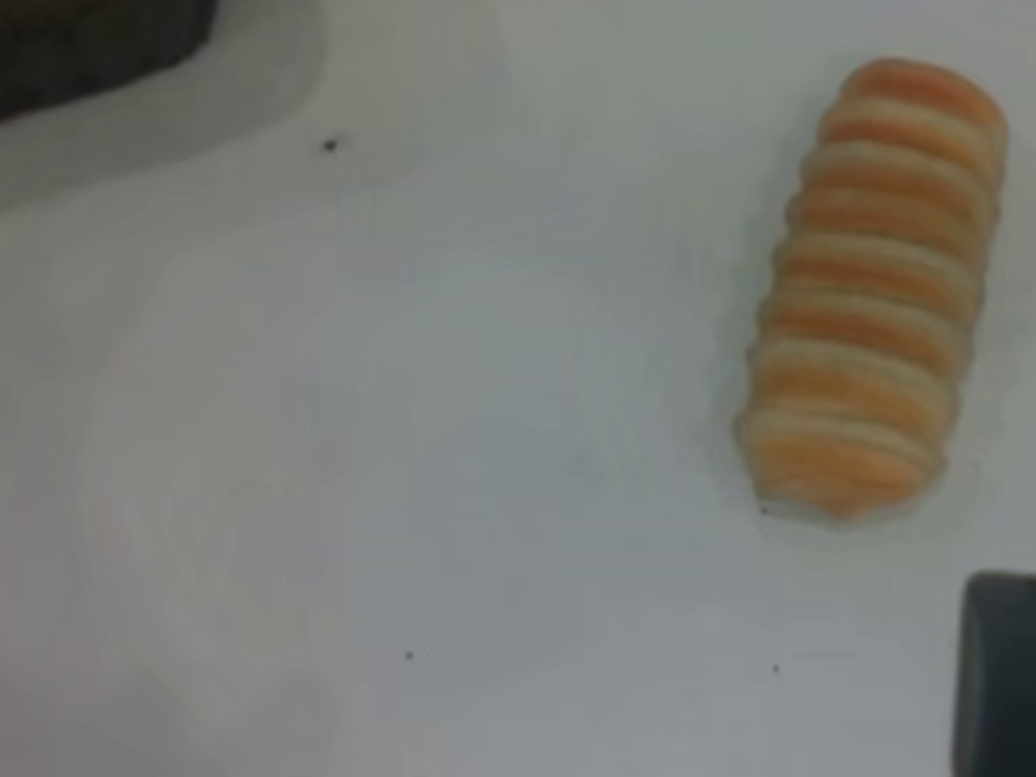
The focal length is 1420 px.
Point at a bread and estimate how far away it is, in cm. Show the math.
Pixel: (873, 304)
Endpoints: (824, 509), (929, 66)
Size in pixels = √((929 - 824)² + (509 - 66)²) = 455 px
Real size ≈ 14.1 cm
Depth = focal length × real size / size in pixels = 1420 × 14.1 / 455 = 44.0 cm
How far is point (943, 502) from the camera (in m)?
0.425
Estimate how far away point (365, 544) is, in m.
0.424
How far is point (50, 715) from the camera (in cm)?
40.8
